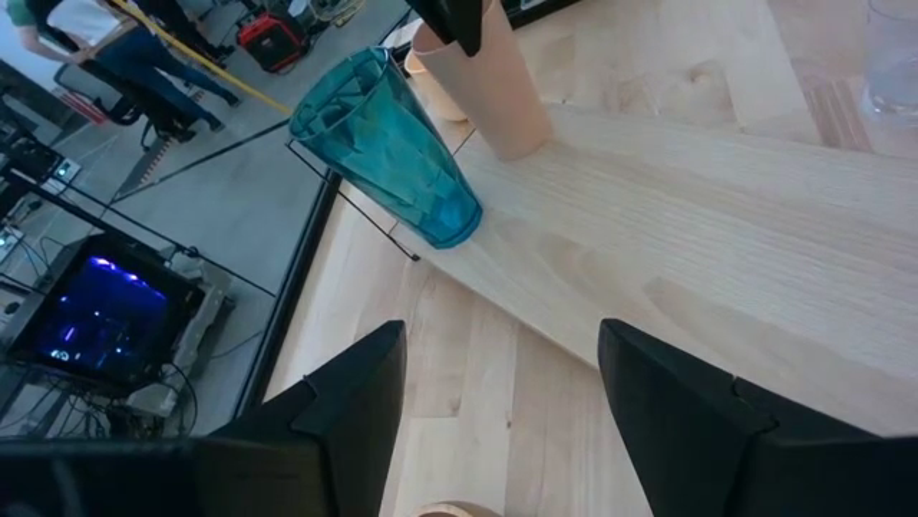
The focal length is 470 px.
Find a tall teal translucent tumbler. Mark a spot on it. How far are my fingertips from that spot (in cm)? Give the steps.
Where the fingertips would meet: pixel (505, 344), depth: about 11.0 cm
Tall teal translucent tumbler: pixel (362, 124), depth: about 29.8 cm
Forward = object depth - fingertip depth = 29.8 - 11.0 = 18.8 cm
Right of the fingertips: about -7.5 cm
Down from the fingertips: about -10.8 cm
Distance = sqrt(forward^2 + right^2 + down^2) = sqrt(18.8^2 + (-7.5)^2 + (-10.8)^2) = 22.9 cm
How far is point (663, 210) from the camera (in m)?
0.320
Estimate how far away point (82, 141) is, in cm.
451.3
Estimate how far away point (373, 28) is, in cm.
332.9
